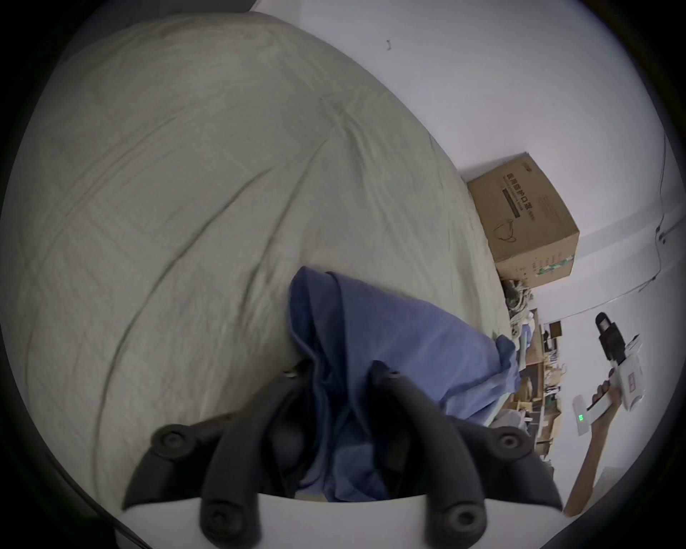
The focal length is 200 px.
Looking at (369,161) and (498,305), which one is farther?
(498,305)

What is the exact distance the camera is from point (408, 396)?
0.07 meters

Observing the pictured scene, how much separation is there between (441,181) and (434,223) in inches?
9.52

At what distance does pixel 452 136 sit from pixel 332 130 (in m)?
1.02

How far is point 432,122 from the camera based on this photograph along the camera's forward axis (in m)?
0.74

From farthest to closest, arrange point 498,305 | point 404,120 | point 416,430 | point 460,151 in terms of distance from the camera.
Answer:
1. point 460,151
2. point 498,305
3. point 404,120
4. point 416,430

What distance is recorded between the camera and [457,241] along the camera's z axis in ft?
1.07

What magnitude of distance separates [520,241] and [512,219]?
0.449ft

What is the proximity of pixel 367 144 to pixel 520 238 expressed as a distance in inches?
37.81

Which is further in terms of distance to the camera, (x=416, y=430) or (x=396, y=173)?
(x=396, y=173)

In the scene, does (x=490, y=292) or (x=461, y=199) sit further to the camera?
(x=461, y=199)

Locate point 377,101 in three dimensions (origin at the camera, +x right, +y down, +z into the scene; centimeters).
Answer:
(7.9, -39.8, 34.8)

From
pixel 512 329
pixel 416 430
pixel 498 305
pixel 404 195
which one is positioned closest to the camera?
pixel 416 430

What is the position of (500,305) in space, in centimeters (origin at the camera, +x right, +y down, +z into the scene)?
(54.2, 10.5, 56.2)

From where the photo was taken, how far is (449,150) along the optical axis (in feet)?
2.85

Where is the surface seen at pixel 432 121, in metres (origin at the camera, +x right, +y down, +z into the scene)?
(0.431, -0.747, 0.740)

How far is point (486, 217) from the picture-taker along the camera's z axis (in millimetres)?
896

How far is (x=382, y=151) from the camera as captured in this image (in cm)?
22.5

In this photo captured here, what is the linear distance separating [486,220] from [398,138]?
889mm

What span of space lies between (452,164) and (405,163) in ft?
2.92

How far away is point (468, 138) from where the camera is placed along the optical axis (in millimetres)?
767

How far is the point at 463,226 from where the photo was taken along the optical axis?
415mm

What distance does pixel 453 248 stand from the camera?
0.29 metres
